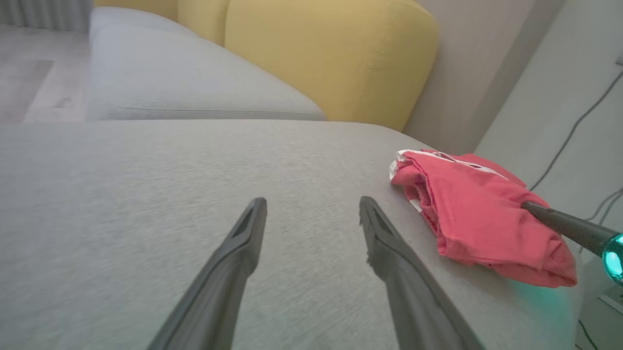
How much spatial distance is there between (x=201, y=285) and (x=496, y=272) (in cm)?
27.3

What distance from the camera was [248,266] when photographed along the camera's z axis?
8.2 cm

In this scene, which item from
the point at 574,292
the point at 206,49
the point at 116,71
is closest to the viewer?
the point at 574,292

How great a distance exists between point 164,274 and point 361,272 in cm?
12.9

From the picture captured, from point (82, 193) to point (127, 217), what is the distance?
0.043 m

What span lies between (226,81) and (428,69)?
0.613 metres

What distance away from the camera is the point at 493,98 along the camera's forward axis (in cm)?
73.5

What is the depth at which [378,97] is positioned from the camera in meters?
0.704

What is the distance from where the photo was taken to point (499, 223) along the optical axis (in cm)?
20.6

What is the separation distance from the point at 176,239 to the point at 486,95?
0.878 m

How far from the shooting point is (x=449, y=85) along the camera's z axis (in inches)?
30.09

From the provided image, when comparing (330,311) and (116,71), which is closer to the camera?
(330,311)

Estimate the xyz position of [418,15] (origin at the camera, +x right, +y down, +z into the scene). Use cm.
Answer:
(28.8, -45.8, 62.3)

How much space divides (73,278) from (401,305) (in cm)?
16.0

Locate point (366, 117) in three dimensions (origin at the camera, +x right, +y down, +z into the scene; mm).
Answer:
(169, -210, 732)

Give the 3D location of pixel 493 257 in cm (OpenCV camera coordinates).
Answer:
(15.0, 5.9, 19.1)

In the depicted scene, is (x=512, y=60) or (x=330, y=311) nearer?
(x=330, y=311)

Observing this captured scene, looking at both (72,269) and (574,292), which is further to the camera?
(574,292)

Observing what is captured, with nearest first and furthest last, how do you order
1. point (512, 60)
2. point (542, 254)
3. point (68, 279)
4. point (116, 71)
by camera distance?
point (68, 279), point (542, 254), point (116, 71), point (512, 60)

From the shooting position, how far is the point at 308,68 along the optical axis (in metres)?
0.844

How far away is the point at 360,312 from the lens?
15.3 cm

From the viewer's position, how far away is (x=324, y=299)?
0.498 feet

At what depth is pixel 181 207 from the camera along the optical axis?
177 millimetres
